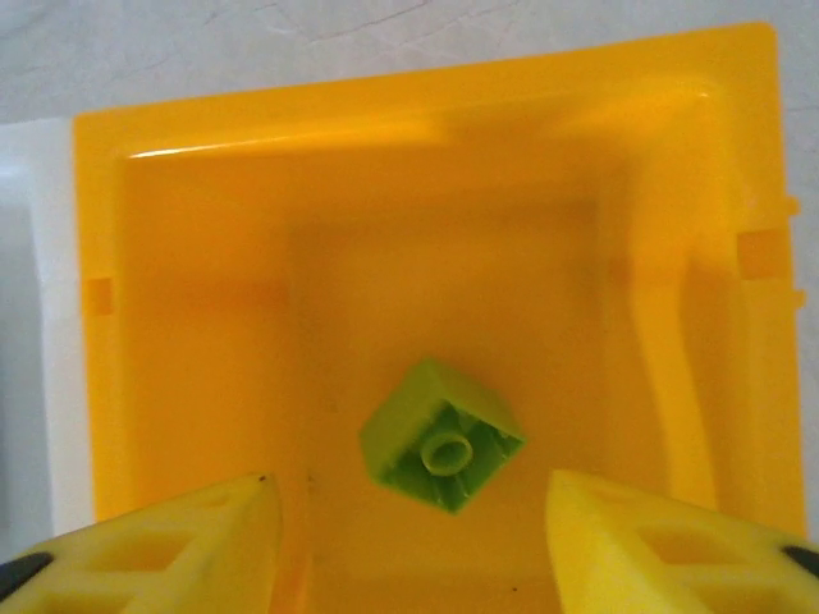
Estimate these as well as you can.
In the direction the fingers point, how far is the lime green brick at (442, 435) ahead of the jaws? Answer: 3 centimeters
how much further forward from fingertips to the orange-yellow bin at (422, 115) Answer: 2 centimeters
